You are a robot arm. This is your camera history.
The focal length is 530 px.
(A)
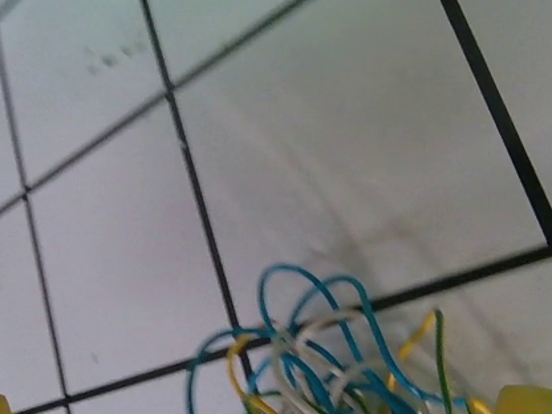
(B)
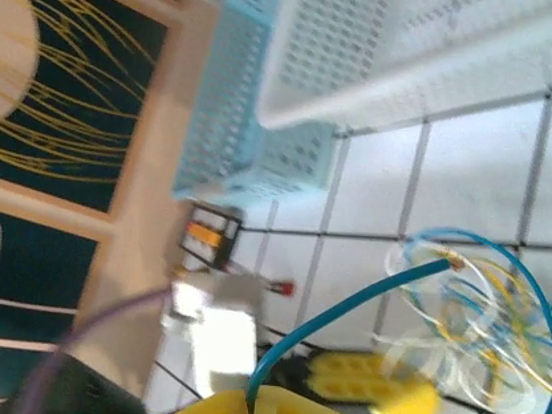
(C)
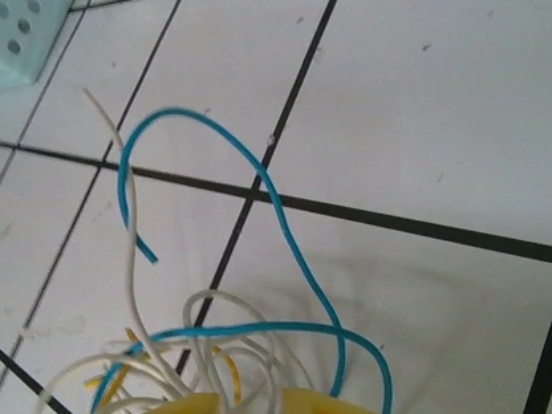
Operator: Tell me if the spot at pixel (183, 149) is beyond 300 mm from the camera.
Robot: No.
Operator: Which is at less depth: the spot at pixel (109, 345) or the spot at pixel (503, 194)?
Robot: The spot at pixel (503, 194).
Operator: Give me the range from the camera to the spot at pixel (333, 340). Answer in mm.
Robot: 143 mm.
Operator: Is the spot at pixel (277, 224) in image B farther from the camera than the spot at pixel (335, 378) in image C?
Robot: Yes.
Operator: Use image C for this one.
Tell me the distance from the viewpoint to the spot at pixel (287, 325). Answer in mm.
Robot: 138 mm.
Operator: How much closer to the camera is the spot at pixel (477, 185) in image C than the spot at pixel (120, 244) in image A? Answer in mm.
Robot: 72 mm.
